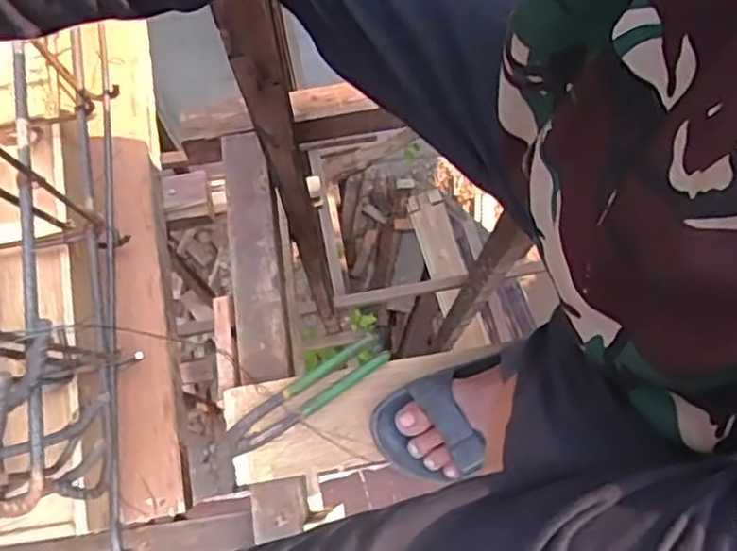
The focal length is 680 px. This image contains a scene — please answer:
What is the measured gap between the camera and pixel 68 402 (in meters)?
0.726

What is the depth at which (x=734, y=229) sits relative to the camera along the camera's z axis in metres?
0.227

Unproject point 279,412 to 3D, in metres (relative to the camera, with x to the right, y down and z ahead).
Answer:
(-0.093, 0.143, 0.713)

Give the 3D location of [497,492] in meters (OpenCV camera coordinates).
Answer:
(0.052, 0.089, 0.278)

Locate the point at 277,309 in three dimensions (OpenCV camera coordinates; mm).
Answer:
(-101, 38, 760)

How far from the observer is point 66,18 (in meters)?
0.315

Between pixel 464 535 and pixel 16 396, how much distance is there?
415 mm

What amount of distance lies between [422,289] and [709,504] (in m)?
1.574

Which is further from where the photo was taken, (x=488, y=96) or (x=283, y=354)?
(x=283, y=354)

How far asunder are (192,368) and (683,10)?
161.3 centimetres

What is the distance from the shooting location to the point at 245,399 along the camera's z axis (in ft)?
2.365

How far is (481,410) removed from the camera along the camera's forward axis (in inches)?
26.02

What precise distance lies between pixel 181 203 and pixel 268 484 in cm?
44.2

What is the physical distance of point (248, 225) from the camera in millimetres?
788

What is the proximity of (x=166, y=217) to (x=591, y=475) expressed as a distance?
2.638ft

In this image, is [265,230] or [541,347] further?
[265,230]

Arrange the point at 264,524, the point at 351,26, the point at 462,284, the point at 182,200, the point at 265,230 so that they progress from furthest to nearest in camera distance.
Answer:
the point at 462,284
the point at 182,200
the point at 265,230
the point at 264,524
the point at 351,26

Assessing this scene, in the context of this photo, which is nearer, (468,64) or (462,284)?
(468,64)

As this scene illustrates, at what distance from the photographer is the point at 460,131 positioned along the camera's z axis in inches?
23.66

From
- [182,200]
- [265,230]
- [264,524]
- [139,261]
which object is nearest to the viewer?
[264,524]

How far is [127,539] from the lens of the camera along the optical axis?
2.538 feet

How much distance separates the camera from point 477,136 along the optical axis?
1.977 feet

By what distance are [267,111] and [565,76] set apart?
14.86 inches
